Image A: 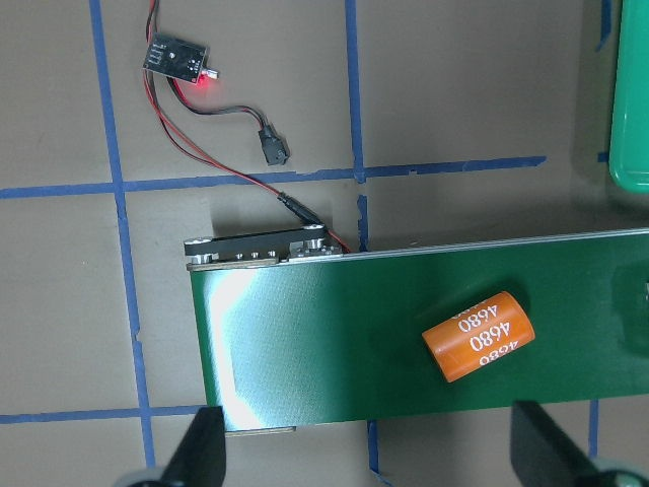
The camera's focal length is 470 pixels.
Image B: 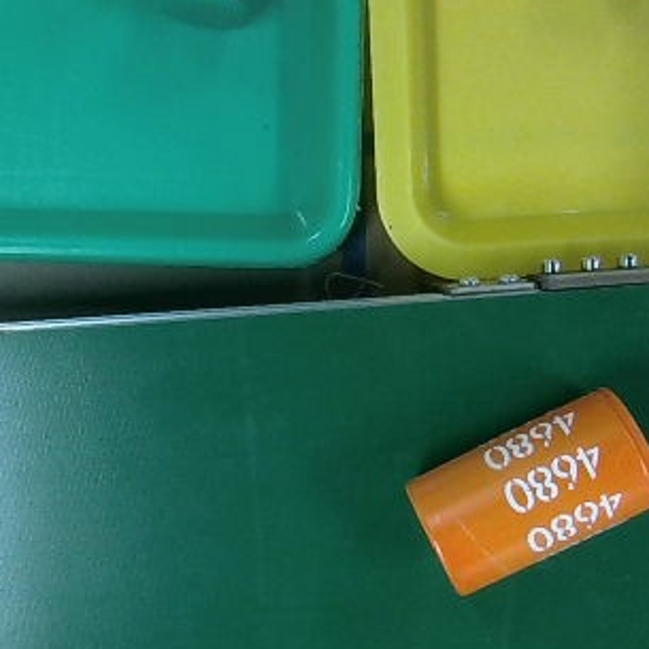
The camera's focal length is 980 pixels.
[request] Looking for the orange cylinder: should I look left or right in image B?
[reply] right
